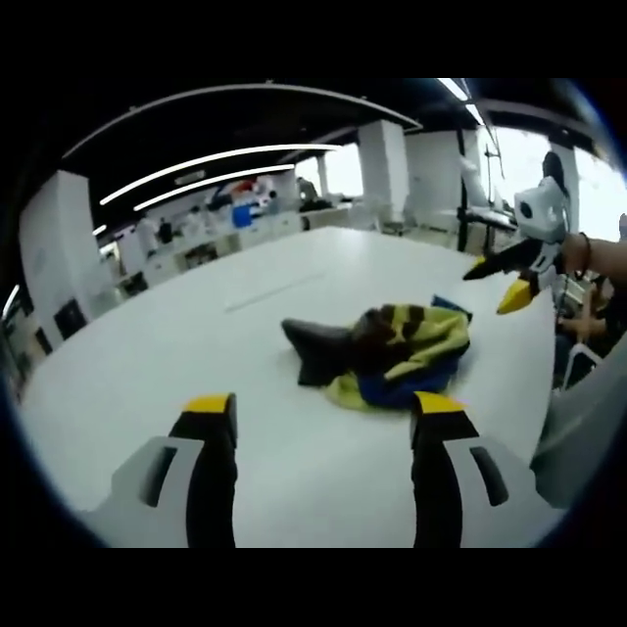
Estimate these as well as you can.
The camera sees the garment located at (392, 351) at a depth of 21.5 cm.
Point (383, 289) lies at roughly 43.9 cm from the camera.
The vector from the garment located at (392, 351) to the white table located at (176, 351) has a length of 38.3 cm.
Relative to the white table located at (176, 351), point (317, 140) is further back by 390.3 cm.
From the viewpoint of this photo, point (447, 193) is 332.5 cm away.
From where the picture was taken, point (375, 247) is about 72.1 cm away.
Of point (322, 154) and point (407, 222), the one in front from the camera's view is point (407, 222).
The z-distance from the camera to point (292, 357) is 29.6 cm.
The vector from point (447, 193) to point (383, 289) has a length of 453.4 cm.
